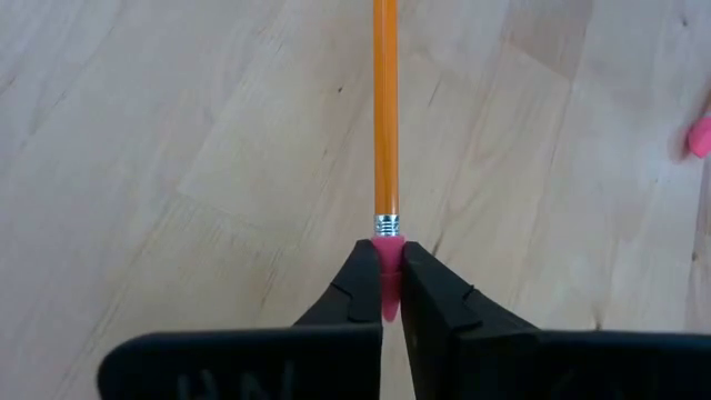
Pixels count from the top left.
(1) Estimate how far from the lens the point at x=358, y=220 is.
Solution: approx. 14.1 centimeters
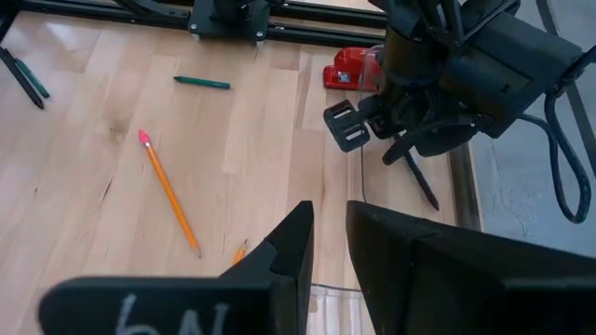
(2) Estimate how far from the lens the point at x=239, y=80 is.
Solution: approx. 47.8 centimeters
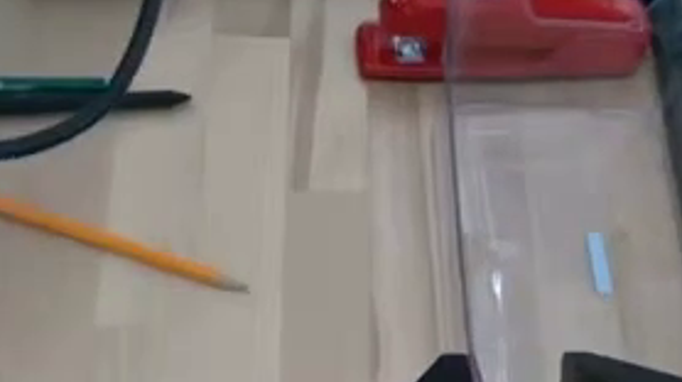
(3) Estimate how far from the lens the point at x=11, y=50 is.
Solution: approx. 49.3 centimeters
